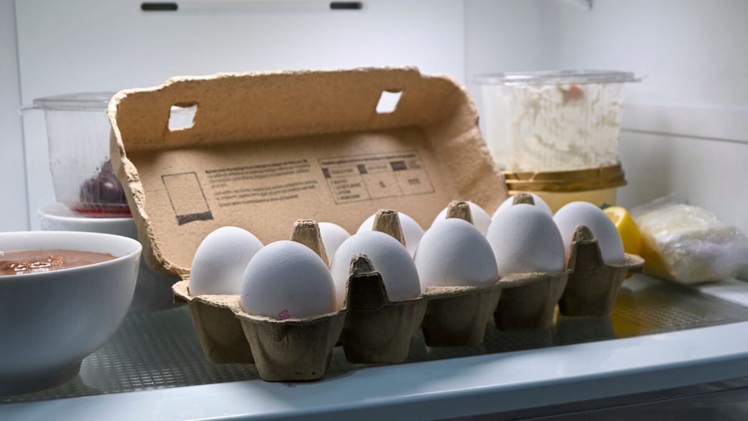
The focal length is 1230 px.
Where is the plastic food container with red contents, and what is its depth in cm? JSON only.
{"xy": [81, 153], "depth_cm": 77.7}
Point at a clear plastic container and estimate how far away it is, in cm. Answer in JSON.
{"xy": [554, 118], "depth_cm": 84.0}
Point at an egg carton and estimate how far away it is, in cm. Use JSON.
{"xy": [350, 322], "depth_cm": 63.2}
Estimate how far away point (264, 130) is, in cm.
79.5
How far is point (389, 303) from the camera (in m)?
0.624
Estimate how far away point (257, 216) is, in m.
0.761
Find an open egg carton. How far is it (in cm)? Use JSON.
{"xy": [322, 181], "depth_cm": 79.5}
